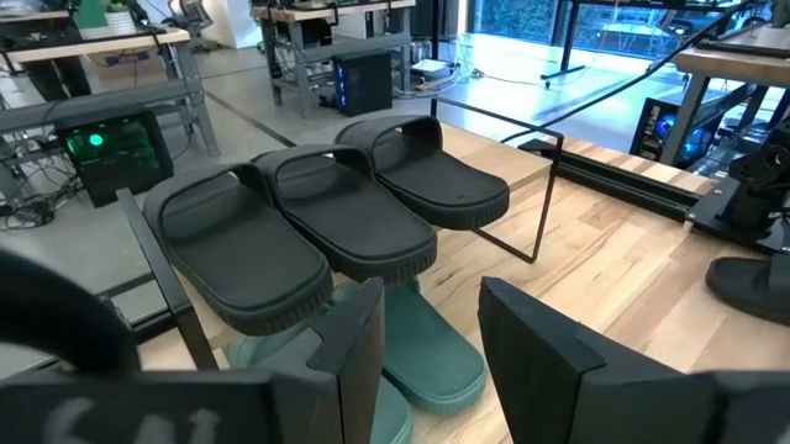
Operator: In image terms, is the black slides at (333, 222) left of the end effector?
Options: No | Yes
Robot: Yes
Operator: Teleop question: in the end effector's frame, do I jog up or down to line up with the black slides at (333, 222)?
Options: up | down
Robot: down
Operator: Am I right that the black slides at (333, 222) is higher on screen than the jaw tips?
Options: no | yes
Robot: yes
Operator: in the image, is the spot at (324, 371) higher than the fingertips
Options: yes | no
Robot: no
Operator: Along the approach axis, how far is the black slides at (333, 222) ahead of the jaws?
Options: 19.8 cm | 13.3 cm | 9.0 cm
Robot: 19.8 cm
